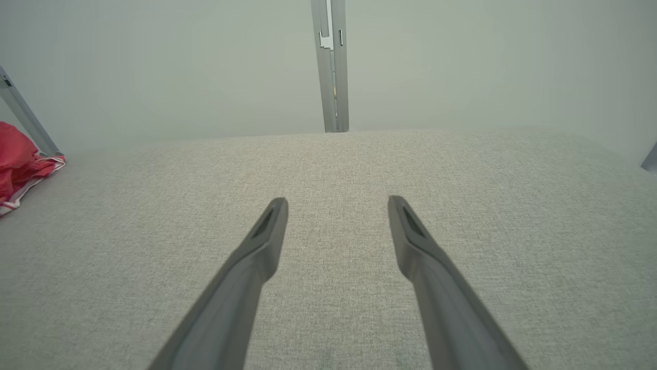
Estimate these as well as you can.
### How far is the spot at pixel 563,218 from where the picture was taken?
24.0 cm.

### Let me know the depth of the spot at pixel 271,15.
60.1 cm.

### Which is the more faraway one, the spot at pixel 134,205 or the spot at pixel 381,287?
The spot at pixel 134,205.

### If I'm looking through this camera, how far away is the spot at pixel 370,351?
16.5 cm.

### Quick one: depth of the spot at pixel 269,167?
35.3 cm.

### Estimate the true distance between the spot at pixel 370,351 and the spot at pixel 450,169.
23.6 cm.

